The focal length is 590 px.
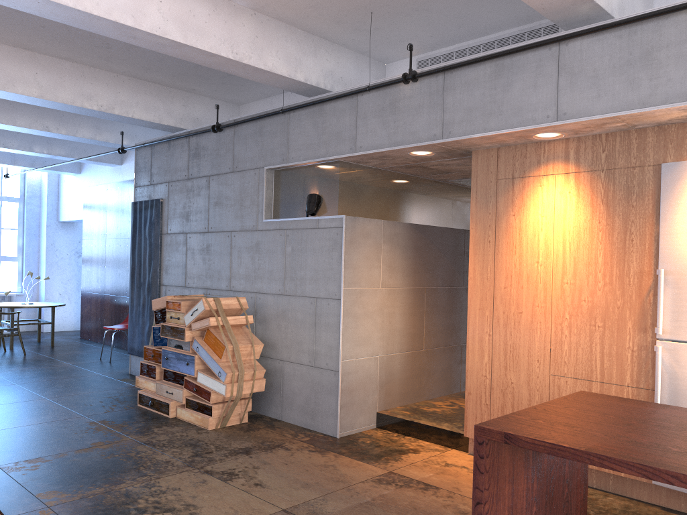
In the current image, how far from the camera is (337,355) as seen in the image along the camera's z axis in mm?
5739

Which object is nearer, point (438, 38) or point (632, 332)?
point (632, 332)

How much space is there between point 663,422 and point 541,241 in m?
2.28

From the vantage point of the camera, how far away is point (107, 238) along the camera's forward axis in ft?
38.2

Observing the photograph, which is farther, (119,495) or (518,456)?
(119,495)

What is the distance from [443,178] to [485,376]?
8.73 feet

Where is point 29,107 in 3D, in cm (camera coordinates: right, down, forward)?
(-474, -228, 831)

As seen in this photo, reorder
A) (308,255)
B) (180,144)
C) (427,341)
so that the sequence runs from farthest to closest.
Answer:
(180,144)
(427,341)
(308,255)

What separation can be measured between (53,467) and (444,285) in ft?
14.0

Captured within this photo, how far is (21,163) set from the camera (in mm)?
11800

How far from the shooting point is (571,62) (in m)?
4.18

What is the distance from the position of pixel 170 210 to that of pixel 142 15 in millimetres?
3619

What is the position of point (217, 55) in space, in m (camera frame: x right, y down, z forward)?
(-1.32, -1.88, 5.19)

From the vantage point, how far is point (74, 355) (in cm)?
1025

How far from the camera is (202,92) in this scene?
8.10 metres

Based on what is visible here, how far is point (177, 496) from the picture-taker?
4181mm

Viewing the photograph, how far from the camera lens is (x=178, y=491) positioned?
168 inches

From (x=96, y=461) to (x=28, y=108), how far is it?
225 inches

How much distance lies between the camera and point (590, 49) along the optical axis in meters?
4.08

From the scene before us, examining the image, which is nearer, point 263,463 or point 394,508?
point 394,508

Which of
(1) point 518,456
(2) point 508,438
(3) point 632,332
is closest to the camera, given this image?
(2) point 508,438

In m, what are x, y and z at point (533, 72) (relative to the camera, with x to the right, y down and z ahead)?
(1.21, -1.46, 4.38)

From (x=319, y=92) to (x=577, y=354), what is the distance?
3665 mm
